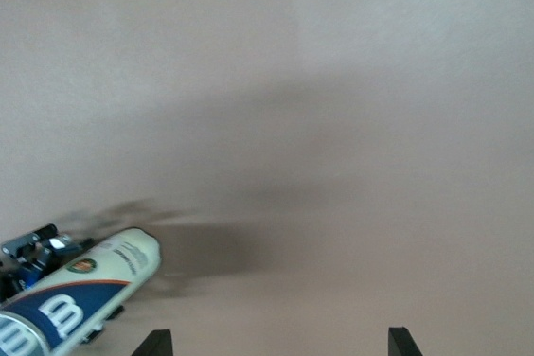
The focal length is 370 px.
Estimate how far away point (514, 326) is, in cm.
49.5
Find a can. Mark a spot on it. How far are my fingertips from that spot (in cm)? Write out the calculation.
Where the fingertips would meet: at (281, 334), depth ~ 16.4 cm
Can: at (47, 320), depth ~ 33.7 cm
Ahead = object depth - fingertip depth = 33.7 - 16.4 = 17.3 cm
Right of the fingertips ~ -22.9 cm
Down from the fingertips ~ 5.1 cm
Total distance = sqrt(ahead**2 + right**2 + down**2) = sqrt(17.3**2 + (-22.9)**2 + 5.1**2) = 29.1 cm
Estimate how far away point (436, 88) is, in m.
0.396
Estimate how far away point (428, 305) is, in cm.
49.9
